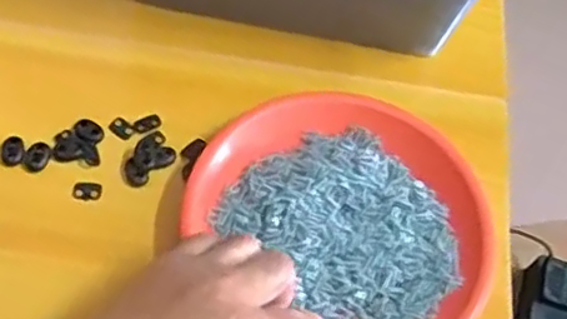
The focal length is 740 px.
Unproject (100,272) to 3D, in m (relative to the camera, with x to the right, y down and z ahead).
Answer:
(-0.117, 0.072, 0.469)

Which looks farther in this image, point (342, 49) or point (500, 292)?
point (342, 49)

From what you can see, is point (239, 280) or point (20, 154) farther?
point (20, 154)

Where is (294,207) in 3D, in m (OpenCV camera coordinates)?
(0.007, 0.030, 0.470)

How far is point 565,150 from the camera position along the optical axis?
1206 millimetres

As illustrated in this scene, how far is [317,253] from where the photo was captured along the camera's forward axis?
466mm

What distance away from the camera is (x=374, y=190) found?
489 mm

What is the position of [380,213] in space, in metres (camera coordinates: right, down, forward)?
(0.063, 0.035, 0.483)

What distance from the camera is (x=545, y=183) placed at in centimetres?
117.2

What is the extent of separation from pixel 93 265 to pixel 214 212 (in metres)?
0.085

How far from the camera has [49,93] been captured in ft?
1.690

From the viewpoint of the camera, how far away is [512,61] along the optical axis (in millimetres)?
1322

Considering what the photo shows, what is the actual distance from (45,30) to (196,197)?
189mm

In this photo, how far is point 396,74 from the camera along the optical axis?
0.603 m

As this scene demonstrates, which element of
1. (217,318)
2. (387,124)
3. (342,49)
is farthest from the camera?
(342,49)

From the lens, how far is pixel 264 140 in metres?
0.506

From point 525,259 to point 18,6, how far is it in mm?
564

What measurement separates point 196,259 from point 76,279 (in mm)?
111

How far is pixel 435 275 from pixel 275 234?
0.104m

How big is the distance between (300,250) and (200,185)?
0.077 meters

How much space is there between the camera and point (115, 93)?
0.532 metres

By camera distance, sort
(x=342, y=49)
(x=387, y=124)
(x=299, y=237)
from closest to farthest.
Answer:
1. (x=299, y=237)
2. (x=387, y=124)
3. (x=342, y=49)

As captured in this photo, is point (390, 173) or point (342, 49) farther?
point (342, 49)
